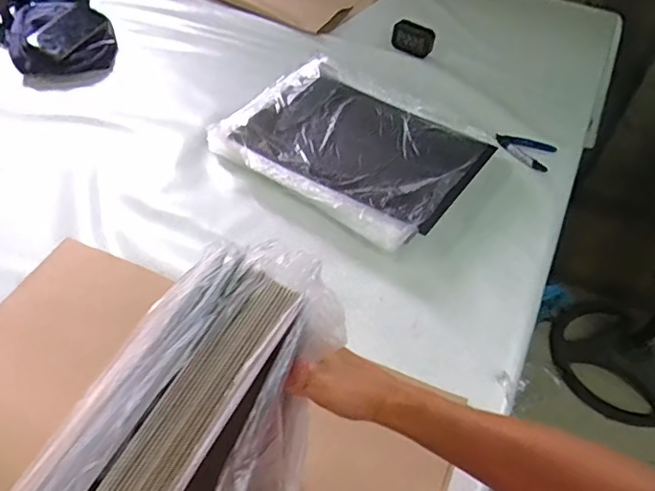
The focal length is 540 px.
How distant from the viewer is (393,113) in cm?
100.4

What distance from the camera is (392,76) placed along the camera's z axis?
4.068 feet

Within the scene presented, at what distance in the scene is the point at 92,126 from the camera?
1.016 meters

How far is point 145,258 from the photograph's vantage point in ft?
2.593

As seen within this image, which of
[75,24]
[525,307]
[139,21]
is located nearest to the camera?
[525,307]

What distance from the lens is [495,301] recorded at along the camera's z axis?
798 millimetres

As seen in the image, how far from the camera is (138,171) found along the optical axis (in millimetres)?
939

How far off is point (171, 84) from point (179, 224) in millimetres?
395

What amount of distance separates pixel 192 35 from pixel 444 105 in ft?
1.892

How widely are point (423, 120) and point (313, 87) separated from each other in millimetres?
208

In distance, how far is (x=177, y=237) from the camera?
828 mm

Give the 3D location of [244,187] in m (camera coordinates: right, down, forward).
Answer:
(-0.140, -0.098, 0.910)

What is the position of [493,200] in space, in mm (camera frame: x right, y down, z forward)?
(273, -73, 917)

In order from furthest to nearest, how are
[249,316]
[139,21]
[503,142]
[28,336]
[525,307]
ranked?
[139,21]
[503,142]
[525,307]
[28,336]
[249,316]

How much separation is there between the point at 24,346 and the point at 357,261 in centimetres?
47.7

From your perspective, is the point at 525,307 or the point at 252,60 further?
the point at 252,60

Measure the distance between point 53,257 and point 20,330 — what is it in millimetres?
131

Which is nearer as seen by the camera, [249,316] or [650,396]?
[249,316]

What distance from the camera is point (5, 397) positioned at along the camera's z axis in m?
0.635

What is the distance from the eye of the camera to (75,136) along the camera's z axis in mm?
989

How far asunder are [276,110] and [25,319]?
524mm

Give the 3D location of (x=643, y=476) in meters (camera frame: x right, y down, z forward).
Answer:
(0.212, 0.156, 0.372)

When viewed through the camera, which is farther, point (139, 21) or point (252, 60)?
point (139, 21)
